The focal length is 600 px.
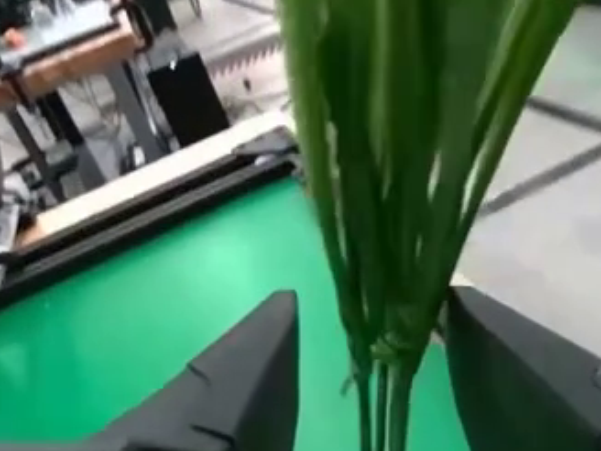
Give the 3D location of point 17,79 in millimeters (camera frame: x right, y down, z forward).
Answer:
(-771, -397, 1623)

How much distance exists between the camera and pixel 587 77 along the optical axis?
7.709 ft

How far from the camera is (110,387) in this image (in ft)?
1.276

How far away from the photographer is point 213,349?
0.261 ft

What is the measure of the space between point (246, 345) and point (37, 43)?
2041 millimetres

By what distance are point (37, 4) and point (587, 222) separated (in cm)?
207.1

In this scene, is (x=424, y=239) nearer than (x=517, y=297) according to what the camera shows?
Yes

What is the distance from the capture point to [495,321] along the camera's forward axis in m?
0.088

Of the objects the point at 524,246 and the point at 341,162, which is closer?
the point at 341,162

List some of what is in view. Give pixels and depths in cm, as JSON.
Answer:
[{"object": "stems", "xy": [411, 129], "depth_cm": 8.4}]

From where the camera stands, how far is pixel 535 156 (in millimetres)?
2007

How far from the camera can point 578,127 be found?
2074mm

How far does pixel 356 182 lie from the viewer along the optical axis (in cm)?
8.8

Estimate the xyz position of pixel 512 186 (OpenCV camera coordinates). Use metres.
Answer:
(0.681, -0.127, 1.902)

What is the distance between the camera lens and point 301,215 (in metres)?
0.490

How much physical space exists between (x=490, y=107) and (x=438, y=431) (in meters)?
0.230

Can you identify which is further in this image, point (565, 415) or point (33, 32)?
point (33, 32)

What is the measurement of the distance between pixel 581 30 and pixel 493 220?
1.503 metres
